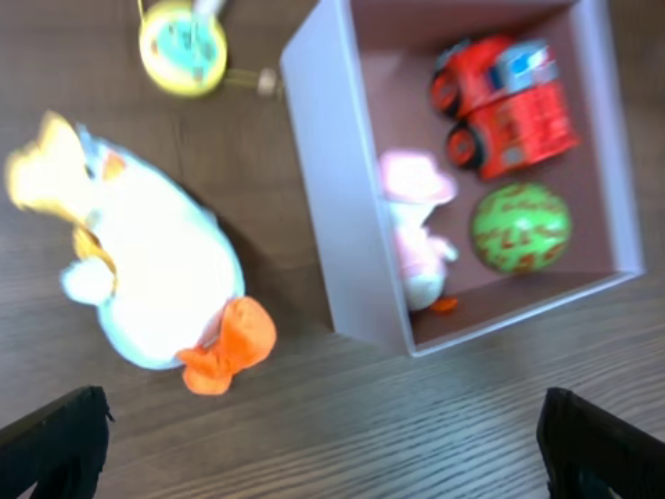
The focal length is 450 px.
Prompt: To swap the places of the plush duck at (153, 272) and the red toy vehicle, which way in the image must the plush duck move, right or left?
Response: Right

Prompt: For an observer opposite the camera and looking at it, does the red toy vehicle appear to the left of the plush duck?
Response: Yes

Prompt: If objects were handed over in order from the top of the image to the bottom, which of the plush duck or the red toy vehicle would be handed over first?
Response: The red toy vehicle

Prompt: Cropping in from just one edge, from which edge, bottom or top, would the plush duck survive longer than the red toy vehicle?
Response: Top

Prompt: Suppose the red toy vehicle and the plush duck were aligned directly in front of the lens, one behind the other. Which would be hidden, the plush duck or the red toy vehicle?
Response: The red toy vehicle

Prompt: If this scene were split into depth-ordered layers for compositing, would the layer for the red toy vehicle sit below the layer for the plush duck?
Response: Yes

